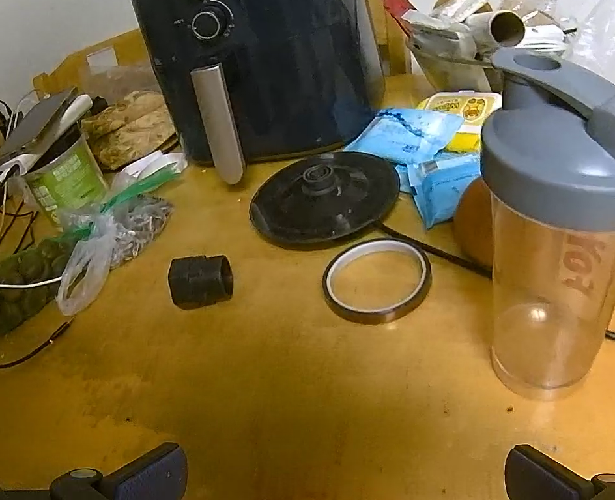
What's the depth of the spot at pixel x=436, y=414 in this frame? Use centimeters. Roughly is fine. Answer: 28cm from the camera.
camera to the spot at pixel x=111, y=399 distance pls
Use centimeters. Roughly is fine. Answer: 35cm from the camera.
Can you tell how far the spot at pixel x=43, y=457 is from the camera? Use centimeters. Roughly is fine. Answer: The spot at pixel x=43, y=457 sits about 32cm away.
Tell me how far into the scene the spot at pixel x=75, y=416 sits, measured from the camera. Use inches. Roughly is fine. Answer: Estimated at 14in.
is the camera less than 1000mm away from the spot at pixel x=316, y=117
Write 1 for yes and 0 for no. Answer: 1
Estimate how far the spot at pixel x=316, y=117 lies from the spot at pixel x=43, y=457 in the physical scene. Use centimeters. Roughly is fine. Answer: Close to 42cm.
